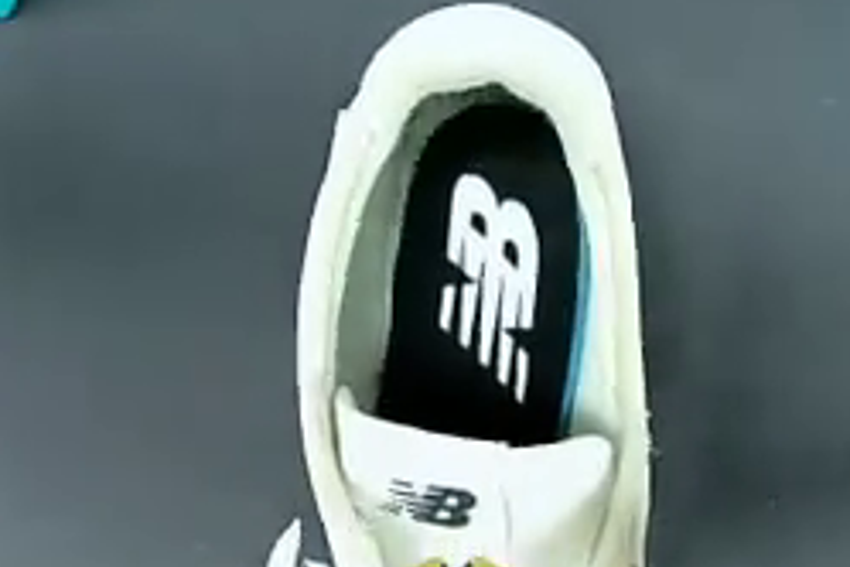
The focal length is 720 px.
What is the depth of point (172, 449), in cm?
23.6
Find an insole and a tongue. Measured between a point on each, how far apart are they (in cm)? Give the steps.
Insole: at (486, 285), depth ~ 19.6 cm
Tongue: at (448, 500), depth ~ 13.5 cm
Difference across the image ~ 4.4 cm
Depth difference = 19.6 - 13.5 = 6.1 cm
Straight-line distance = sqrt(difference across the image**2 + depth difference**2) = sqrt(4.4**2 + 6.1**2) = 7.5 cm
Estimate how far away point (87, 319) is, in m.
0.233
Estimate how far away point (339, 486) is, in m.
0.146
